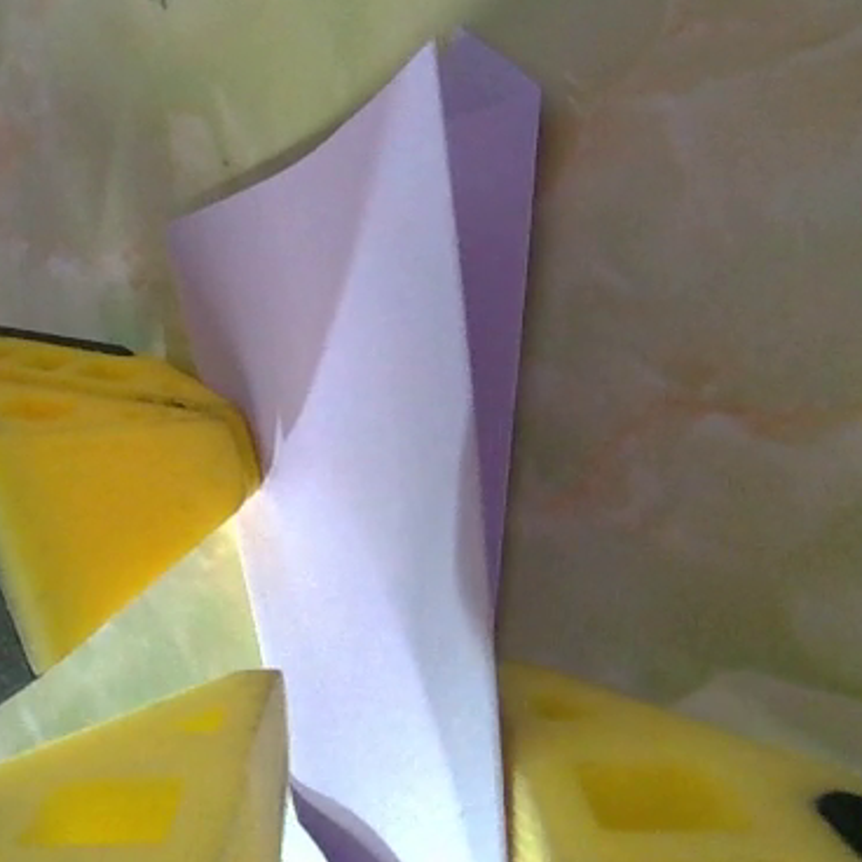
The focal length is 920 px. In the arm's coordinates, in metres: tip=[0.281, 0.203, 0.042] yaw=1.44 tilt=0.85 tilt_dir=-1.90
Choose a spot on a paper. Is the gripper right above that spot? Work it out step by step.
Paper: pixel (319, 277)
Spot straight below the gripper: (558, 594)
Error right in the image ≈ -0.036 m
Error up in the image ≈ 0.036 m
Image right, in the arm's axes = (cos(yaw), sin(yaw)) = (cos(1.44), sin(1.44)) = (0.130, 0.991)
Image up, in the arm's axes = (-sin(yaw), cos(yaw)) = (-0.991, 0.130)
Move = error right × image right + error up × image up = -0.036 × (0.130, 0.991) + 0.036 × (-0.991, 0.130) = (-0.040, -0.031) m
New position = tip + move = (0.281, 0.203) + (-0.040, -0.031) = (0.241, 0.172) m
Distance to move = √((-0.040)² + (-0.031)²) = 0.051 m
Lined up (within 0.02 m)? 0.051 ≥ 0.02, so no
